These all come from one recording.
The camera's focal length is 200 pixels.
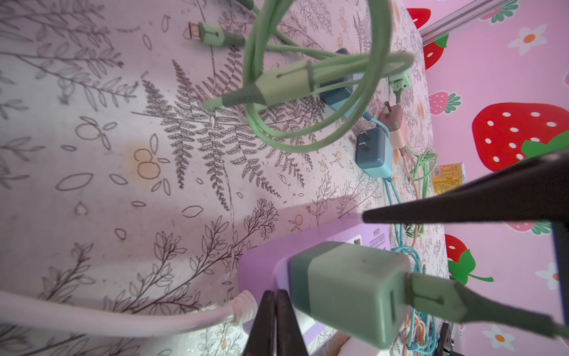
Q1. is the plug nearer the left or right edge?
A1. right

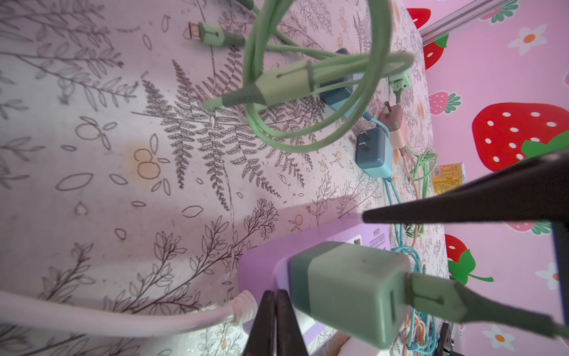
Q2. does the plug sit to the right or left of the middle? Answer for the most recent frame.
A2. right

